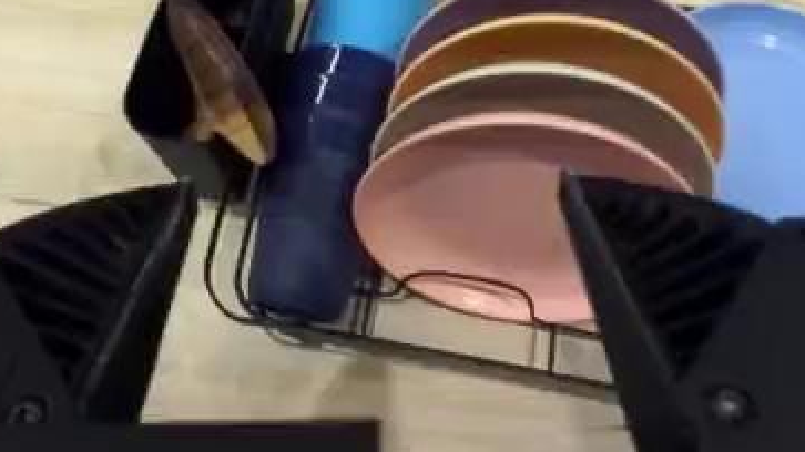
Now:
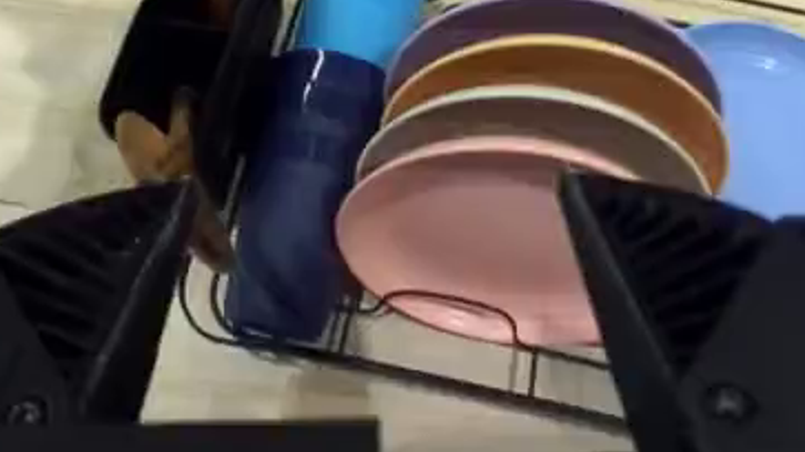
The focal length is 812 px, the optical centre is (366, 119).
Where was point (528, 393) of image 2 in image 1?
[547, 368]
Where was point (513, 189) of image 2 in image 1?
[524, 164]
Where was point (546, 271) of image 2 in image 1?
[559, 247]
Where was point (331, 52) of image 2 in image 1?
[343, 46]
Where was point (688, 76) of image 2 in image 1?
[688, 52]
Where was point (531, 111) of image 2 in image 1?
[537, 88]
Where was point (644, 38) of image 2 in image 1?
[645, 16]
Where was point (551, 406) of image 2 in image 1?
[569, 381]
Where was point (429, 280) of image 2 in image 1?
[446, 260]
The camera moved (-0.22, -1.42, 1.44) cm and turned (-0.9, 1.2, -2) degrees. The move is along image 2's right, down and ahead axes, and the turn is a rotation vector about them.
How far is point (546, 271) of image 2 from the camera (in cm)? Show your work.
Match in image 1: (559, 247)
Lens distortion: small
Corrected for the turn = (559, 247) rotated by (0.9, -1.2, 2) degrees = (536, 240)
Disparity in y = 240 − 271 = -31 px
Pixels from centre = 240 − 119 = 121 px
Depth = (focal length × move down − pixels from centre × move ahead) / disparity = (812 × (-1.42) − 121 × 1.44) / (-31) = (-1153.04 − 174.24) / (-31) = -1327.28 / (-31) = 42.8 cm
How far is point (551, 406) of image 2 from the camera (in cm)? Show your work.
Match in image 1: (569, 381)
Lens distortion: small
Corrected for the turn = (569, 381) rotated by (0.9, -1.2, 2) degrees = (541, 372)
Disparity in y = 372 − 406 = -34 px
Pixels from centre = 372 − 119 = 253 px
Depth = (focal length × move down − pixels from centre × move ahead) / disparity = (812 × (-1.42) − 253 × 1.44) / (-34) = (-1153.04 − 364.32) / (-34) = -1517.36 / (-34) = 44.6 cm
